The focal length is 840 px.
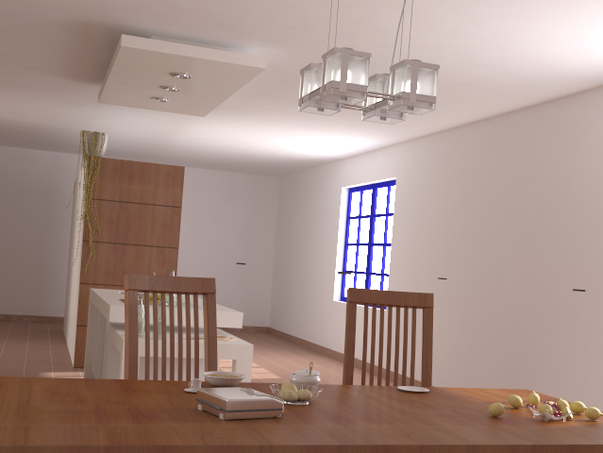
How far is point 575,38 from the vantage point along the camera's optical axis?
464cm

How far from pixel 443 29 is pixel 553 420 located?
2.88 m

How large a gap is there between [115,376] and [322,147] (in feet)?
15.9

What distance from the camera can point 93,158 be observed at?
26.4 ft

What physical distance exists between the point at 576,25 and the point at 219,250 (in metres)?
9.27

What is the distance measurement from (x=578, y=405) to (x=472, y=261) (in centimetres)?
474

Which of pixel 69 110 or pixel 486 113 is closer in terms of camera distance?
pixel 486 113

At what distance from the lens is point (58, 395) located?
87.3 inches

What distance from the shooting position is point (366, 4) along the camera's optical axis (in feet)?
14.4

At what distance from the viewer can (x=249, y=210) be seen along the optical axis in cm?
1331

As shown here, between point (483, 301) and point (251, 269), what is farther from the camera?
point (251, 269)

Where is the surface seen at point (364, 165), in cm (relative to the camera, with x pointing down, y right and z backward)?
(-71, 75, -988)

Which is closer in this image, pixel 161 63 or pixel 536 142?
pixel 161 63

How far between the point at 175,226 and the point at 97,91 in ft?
5.00

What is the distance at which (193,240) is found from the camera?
513 inches

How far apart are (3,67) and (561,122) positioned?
4.32m

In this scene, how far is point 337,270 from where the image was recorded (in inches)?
415

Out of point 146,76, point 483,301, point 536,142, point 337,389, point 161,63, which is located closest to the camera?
point 337,389

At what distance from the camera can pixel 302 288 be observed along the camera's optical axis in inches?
465

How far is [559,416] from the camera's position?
234 centimetres

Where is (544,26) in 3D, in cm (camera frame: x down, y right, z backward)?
(-107, 130, -448)

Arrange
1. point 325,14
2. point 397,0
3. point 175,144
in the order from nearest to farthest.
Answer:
point 397,0
point 325,14
point 175,144

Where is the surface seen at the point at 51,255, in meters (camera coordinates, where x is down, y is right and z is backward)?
(0.43, -3.65, -12.43)
